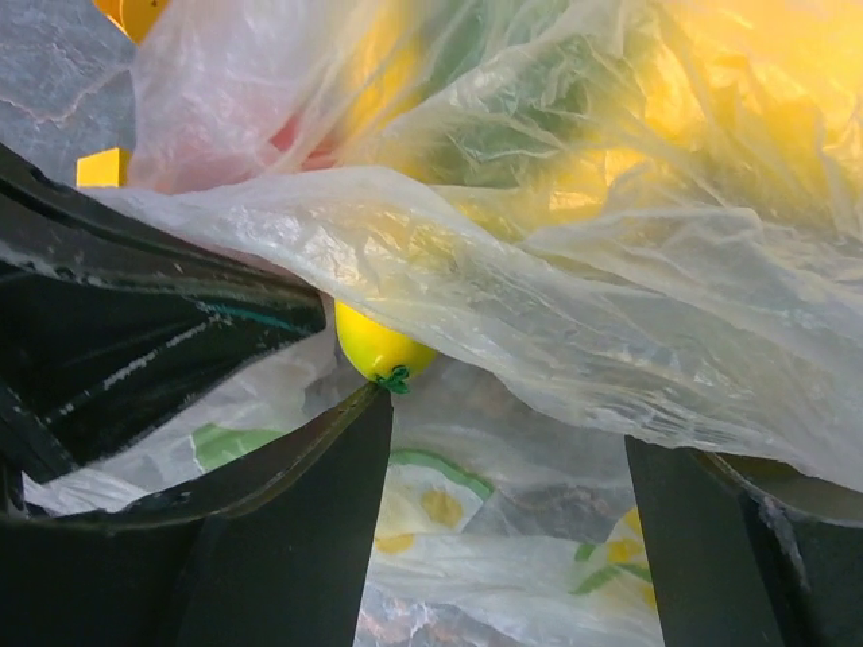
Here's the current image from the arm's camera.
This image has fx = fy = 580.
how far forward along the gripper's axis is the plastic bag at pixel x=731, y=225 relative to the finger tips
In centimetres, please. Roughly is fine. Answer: Approx. 6 centimetres.
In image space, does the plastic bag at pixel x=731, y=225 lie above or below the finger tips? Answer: Above.
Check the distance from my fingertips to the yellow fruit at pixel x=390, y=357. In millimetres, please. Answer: Approx. 31 millimetres.
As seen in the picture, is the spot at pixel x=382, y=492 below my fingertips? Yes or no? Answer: Yes.
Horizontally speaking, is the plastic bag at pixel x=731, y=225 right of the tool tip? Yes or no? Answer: Yes.
